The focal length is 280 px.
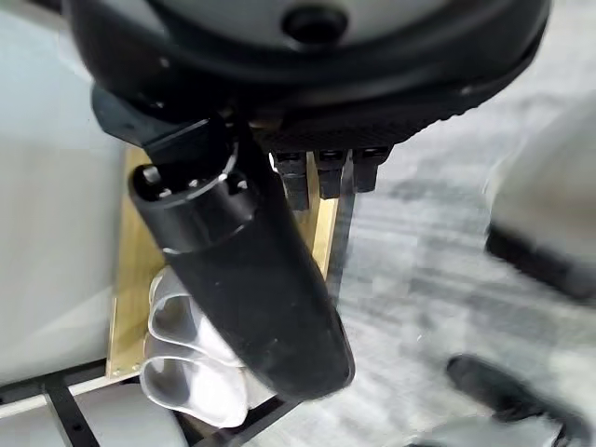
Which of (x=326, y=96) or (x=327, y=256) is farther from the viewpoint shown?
(x=327, y=256)

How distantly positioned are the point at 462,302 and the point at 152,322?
1.805ft

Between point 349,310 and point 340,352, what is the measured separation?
627 millimetres

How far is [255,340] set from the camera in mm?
75

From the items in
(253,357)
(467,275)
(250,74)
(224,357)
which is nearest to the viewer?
(250,74)

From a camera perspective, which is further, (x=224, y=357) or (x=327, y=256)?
(x=327, y=256)

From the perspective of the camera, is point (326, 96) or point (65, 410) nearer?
point (326, 96)

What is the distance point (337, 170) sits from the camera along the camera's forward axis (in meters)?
0.132

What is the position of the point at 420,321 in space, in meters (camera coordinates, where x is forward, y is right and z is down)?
(0.589, 0.259, 0.192)

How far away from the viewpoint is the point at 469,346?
0.531 meters

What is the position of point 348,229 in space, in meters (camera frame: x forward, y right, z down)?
(0.689, 0.126, -0.003)

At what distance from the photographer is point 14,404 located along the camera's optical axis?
0.392 m

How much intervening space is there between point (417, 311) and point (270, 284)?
1.996ft

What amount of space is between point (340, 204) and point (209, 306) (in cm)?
65.3

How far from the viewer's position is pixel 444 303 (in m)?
0.563

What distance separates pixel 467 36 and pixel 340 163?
7.6 centimetres

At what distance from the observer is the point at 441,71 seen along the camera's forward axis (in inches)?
1.90

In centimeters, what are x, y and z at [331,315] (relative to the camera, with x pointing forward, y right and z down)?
(8.3, 1.0, 2.5)

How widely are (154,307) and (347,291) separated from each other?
0.434 metres

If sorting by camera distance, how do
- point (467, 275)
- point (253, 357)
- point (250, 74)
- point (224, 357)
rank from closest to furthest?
1. point (250, 74)
2. point (253, 357)
3. point (224, 357)
4. point (467, 275)

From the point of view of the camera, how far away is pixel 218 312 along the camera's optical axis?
0.230 ft

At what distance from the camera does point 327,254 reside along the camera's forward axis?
2.047ft

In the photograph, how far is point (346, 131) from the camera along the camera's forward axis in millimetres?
68
